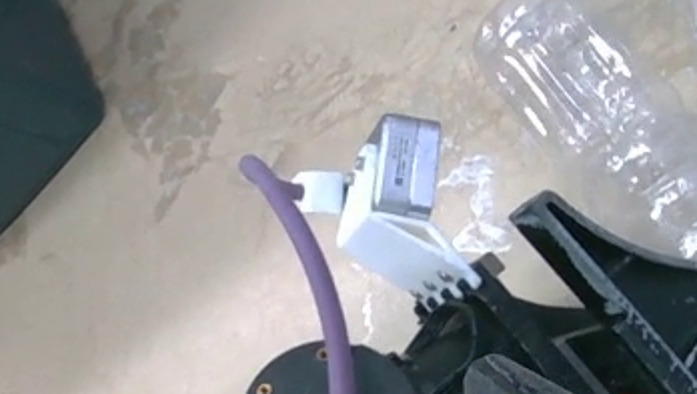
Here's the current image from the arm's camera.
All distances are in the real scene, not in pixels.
direct distance pixel column 167, row 247–pixel column 153, row 315: 5.1 cm
pixel column 153, row 315 z distance from camera: 61.4 cm
depth of pixel column 451, row 289: 34.6 cm
estimated 3D distance, pixel column 93, row 31 to pixel column 165, row 349: 28.0 cm
d(pixel column 183, row 45, pixel column 451, row 289): 37.6 cm
estimated depth of pixel column 165, row 349: 60.2 cm
viewer distance to pixel column 77, row 53: 69.2 cm
distance from camera to pixel column 93, row 31: 70.8 cm
